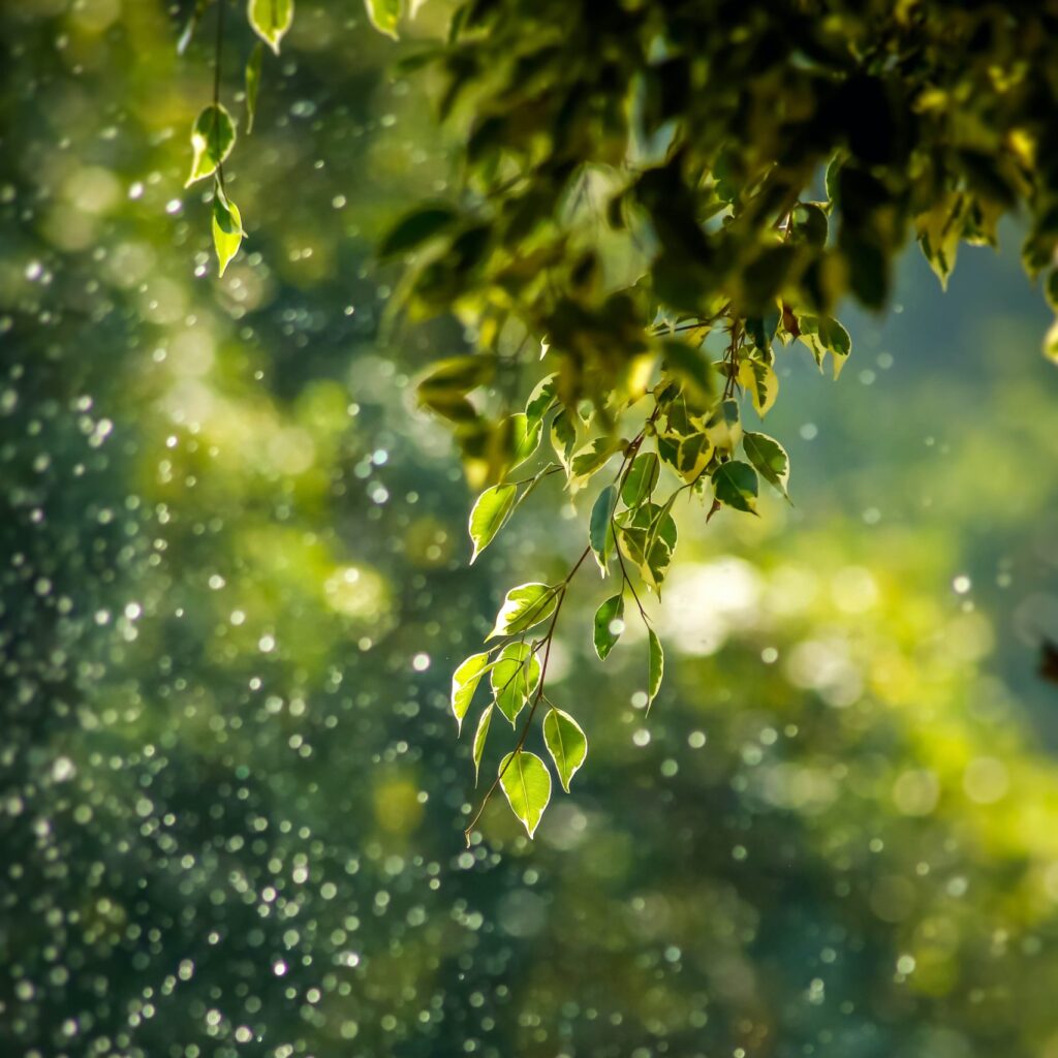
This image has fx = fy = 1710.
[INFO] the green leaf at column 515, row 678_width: 2.8 centimetres
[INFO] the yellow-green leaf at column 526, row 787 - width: 2.7 centimetres
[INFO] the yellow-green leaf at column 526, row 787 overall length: 4.7 centimetres
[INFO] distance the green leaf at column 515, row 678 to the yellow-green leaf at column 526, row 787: 6.1 centimetres
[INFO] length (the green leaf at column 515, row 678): 4.7 centimetres
